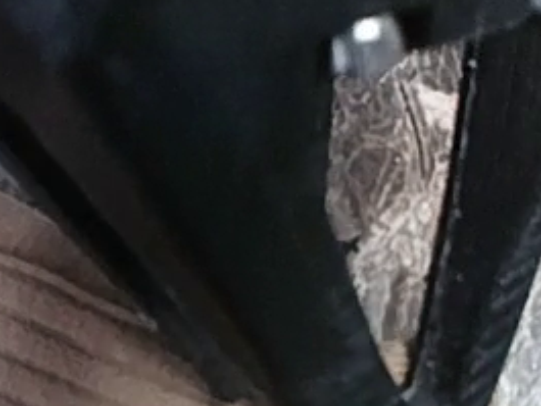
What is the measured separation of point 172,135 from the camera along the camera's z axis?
0.144 ft

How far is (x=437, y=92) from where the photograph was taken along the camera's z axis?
0.140 m

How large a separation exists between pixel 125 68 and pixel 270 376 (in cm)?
3.2

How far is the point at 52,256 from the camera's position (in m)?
0.125

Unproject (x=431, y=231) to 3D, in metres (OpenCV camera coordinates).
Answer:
(0.030, 0.005, 0.128)

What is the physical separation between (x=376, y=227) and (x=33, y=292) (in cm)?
6.4

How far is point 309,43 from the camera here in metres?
0.043

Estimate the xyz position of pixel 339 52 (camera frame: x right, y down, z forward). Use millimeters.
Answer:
(4, -10, 45)

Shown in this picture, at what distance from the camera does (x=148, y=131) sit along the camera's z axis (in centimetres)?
4.3

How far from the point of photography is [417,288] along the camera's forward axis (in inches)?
4.86

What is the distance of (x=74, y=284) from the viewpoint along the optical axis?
12.3cm

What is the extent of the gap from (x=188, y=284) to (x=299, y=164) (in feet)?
0.046

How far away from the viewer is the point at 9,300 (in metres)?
0.123

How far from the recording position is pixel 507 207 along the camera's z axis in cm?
7.2

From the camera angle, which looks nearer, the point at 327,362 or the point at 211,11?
the point at 211,11

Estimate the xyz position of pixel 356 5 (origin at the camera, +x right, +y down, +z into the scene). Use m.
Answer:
(0.005, -0.013, 0.043)

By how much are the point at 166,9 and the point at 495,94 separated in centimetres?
4.1
